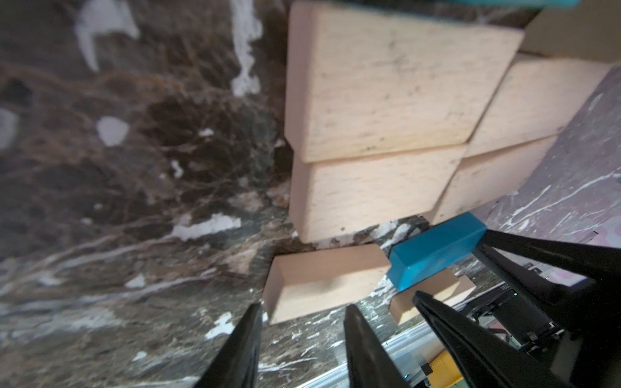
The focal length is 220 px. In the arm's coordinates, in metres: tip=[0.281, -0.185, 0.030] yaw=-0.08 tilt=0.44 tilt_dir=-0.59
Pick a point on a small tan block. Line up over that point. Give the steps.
Small tan block: pixel (318, 280)
Going straight down, the gripper lands at: (300, 307)
Error right in the picture ≈ 0.008 m
Error up in the picture ≈ 0.017 m
Picture right, in the arm's axes = (cos(yaw), sin(yaw)) = (cos(-0.08), sin(-0.08)) = (0.997, -0.080)
Picture up, in the arm's axes = (-sin(yaw), cos(yaw)) = (0.080, 0.997)
Move = error right × picture right + error up × picture up = 0.008 × (0.997, -0.080) + 0.017 × (0.080, 0.997) = (0.009, 0.016) m
New position = tip + move = (0.281, -0.185) + (0.009, 0.016) = (0.290, -0.169) m
Distance to move = √(0.009² + 0.016²) = 0.018 m
Lined up before moving (within 0.02 m)? 0.018 < 0.02, so yes
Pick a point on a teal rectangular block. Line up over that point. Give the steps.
Teal rectangular block: pixel (434, 249)
Going straight down, the gripper lands at: (300, 307)
Error right in the picture ≈ 0.084 m
Error up in the picture ≈ -0.003 m
Picture right, in the arm's axes = (cos(yaw), sin(yaw)) = (cos(-0.08), sin(-0.08)) = (0.997, -0.080)
Picture up, in the arm's axes = (-sin(yaw), cos(yaw)) = (0.080, 0.997)
Move = error right × picture right + error up × picture up = 0.084 × (0.997, -0.080) + (-0.003) × (0.080, 0.997) = (0.084, -0.010) m
New position = tip + move = (0.281, -0.185) + (0.084, -0.010) = (0.365, -0.195) m
Distance to move = √(0.084² + (-0.010)²) = 0.085 m
Lined up before moving (within 0.02 m)? 0.085 ≥ 0.02, so no
